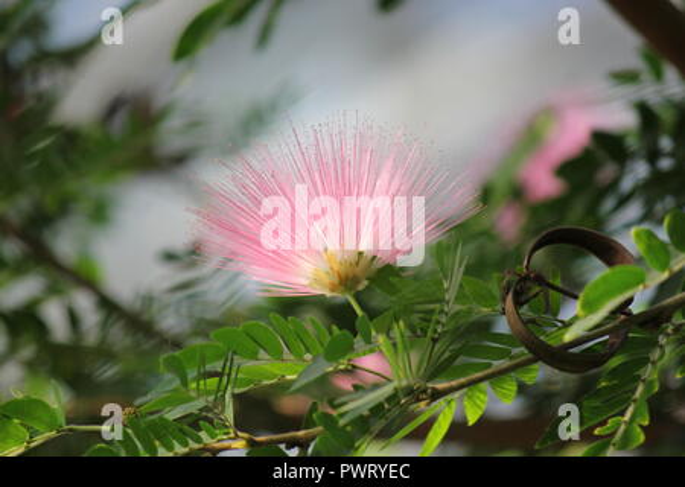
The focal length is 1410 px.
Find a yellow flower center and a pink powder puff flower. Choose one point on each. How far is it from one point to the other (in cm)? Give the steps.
Yellow flower center: at (343, 273), depth ≈ 27.4 cm
Pink powder puff flower: at (328, 209), depth ≈ 27.4 cm
Difference in the image plane ≈ 1.3 cm
Depth difference = 27.4 - 27.4 = 0.0 cm
Straight-line distance = sqrt(difference in the image plane^2 + depth difference^2) = sqrt(1.3^2 + 0.0^2) = 1.3 cm
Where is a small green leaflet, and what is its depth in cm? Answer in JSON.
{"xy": [606, 296], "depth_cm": 23.2}
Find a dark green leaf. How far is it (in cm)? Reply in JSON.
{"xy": [439, 428], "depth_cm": 27.5}
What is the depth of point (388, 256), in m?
0.277
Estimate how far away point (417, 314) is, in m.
0.270
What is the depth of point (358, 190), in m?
0.275
